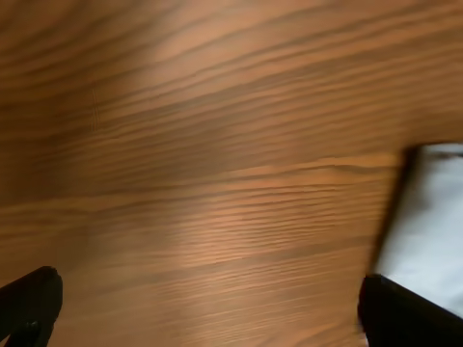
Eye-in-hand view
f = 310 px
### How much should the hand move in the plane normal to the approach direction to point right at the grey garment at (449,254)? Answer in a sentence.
The alignment correction needed for the grey garment at (449,254) in the end effector's frame is 0.210 meters right and 0.112 meters down.

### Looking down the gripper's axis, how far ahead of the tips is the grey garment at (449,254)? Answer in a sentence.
The forward distance from the fingertips along the tool axis to the grey garment at (449,254) is 0.144 meters.

